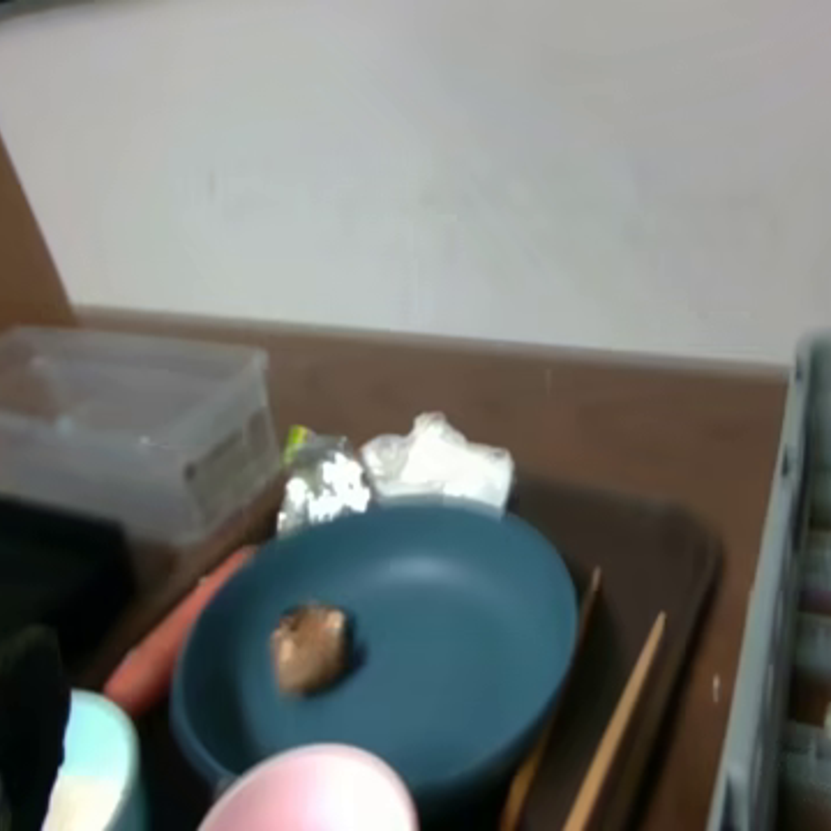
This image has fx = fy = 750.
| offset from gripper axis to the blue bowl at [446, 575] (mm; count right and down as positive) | (-8, 204) |
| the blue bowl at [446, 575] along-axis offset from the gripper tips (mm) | 296 |
